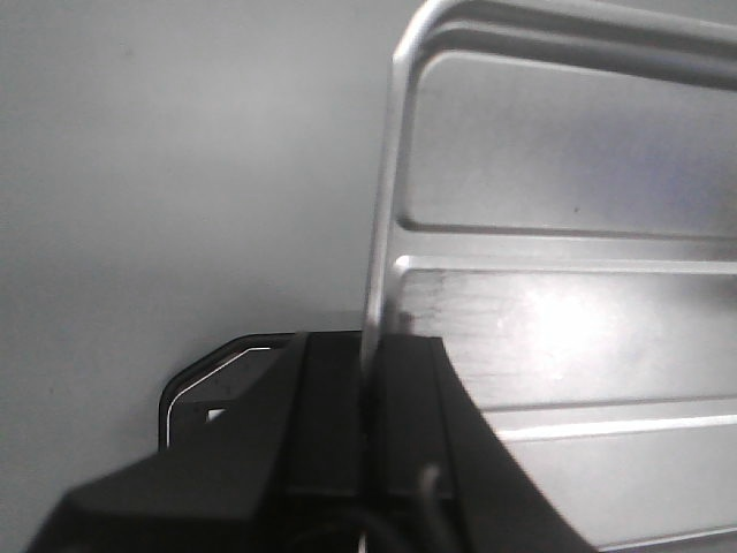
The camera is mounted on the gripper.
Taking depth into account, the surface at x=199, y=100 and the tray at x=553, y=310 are 90.6 cm apart.
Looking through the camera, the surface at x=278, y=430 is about 8.7 cm away.
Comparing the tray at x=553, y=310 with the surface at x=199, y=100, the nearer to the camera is the tray at x=553, y=310.
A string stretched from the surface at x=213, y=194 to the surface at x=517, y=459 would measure 87.1 cm.
